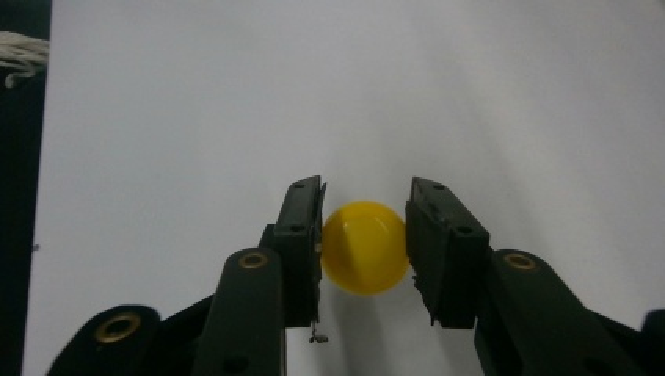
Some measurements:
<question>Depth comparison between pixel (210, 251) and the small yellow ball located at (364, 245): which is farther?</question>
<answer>Pixel (210, 251)</answer>
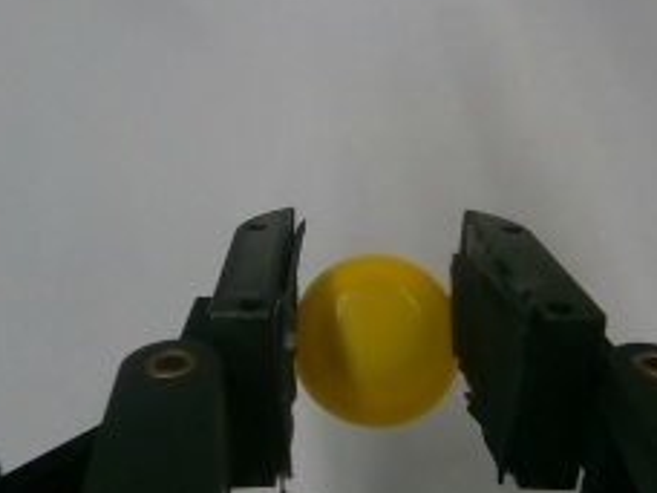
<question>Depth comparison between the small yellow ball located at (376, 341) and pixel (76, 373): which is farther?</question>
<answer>Pixel (76, 373)</answer>
